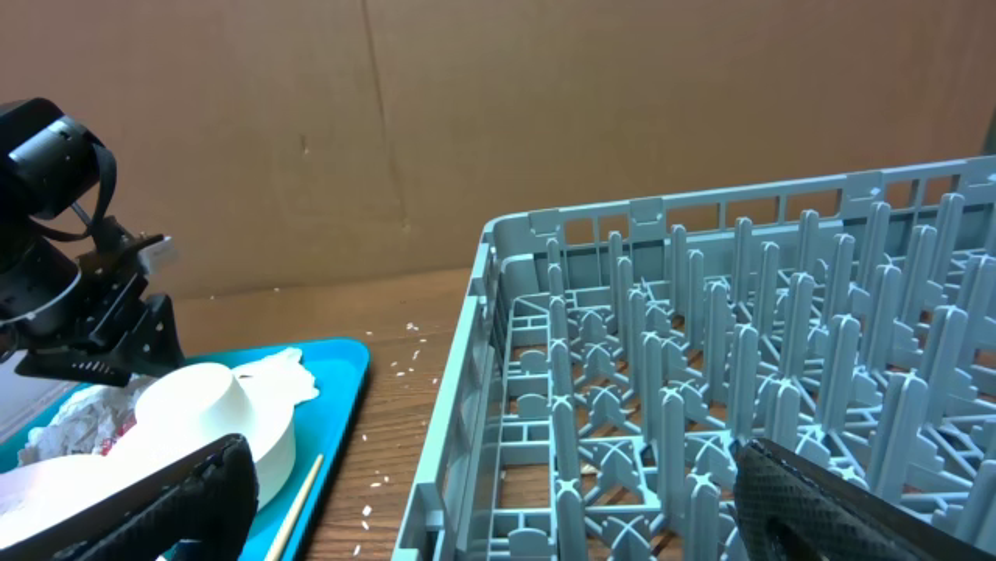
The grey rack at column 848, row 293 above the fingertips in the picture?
Yes.

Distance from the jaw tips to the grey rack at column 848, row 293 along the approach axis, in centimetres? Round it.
Close to 26 centimeters.

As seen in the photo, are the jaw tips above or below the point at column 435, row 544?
In the photo, the jaw tips are above the point at column 435, row 544.

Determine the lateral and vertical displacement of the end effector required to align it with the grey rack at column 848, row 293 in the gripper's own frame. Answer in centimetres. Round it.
It's 26 centimeters right and 9 centimeters down.

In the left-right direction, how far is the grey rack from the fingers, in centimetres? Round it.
Roughly 26 centimeters right for the grey rack.

